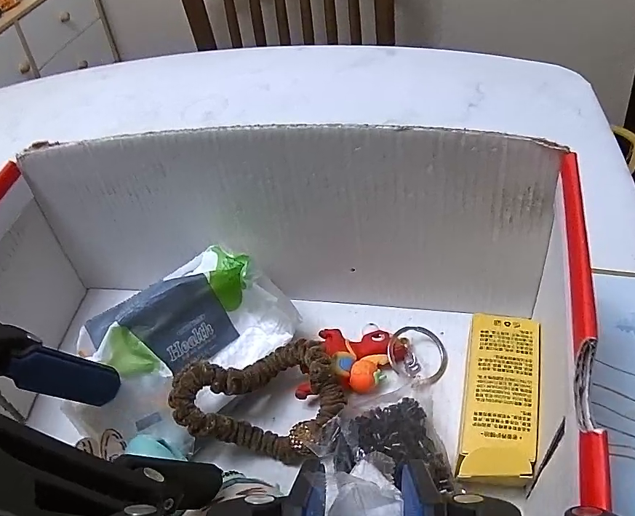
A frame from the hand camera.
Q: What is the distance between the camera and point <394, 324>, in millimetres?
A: 277 millimetres.
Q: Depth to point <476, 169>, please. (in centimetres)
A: 21.4 centimetres.
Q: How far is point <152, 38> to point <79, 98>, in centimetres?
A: 83.8 centimetres.
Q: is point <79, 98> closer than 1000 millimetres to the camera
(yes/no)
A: Yes.
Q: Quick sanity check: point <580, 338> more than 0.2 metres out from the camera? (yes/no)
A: No.
